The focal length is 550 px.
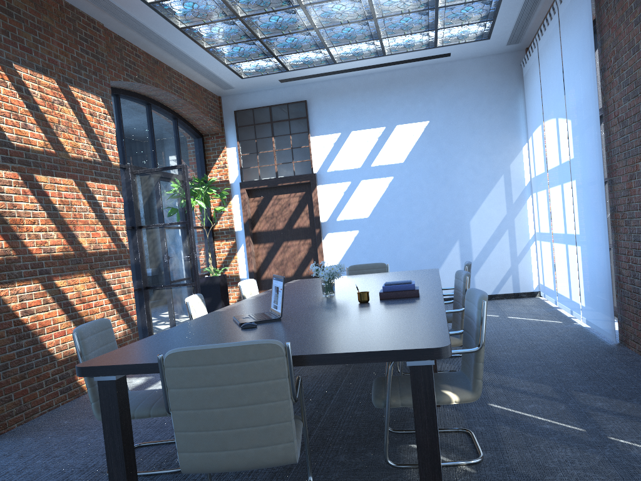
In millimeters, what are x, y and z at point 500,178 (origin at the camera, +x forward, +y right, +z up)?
(9120, 2959, 1388)

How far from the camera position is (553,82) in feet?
22.8

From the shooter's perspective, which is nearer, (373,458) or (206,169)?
(373,458)

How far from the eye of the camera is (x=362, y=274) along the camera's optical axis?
7166mm

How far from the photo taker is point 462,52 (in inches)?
344

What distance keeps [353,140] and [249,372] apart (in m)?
7.76

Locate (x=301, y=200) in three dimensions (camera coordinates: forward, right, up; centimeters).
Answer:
(986, -34, 110)

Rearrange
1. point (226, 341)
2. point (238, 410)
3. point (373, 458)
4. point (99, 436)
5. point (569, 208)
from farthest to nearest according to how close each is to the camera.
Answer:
point (569, 208)
point (99, 436)
point (373, 458)
point (226, 341)
point (238, 410)

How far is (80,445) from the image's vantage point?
3980 mm

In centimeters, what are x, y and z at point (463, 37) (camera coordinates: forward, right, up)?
(808, 208, 328)

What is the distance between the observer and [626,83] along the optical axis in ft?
15.4

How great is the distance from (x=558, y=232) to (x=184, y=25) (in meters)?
5.42

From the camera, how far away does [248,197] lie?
1004cm

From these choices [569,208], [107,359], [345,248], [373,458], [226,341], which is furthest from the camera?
[345,248]

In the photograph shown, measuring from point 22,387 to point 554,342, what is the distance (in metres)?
5.06

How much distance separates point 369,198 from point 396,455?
22.0ft

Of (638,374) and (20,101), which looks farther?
(20,101)

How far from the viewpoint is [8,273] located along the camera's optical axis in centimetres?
464

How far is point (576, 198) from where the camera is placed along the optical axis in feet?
20.7

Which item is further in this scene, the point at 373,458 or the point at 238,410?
the point at 373,458

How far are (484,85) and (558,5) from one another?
2.74m

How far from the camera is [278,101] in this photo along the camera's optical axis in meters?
9.77

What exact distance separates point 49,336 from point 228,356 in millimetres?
3505
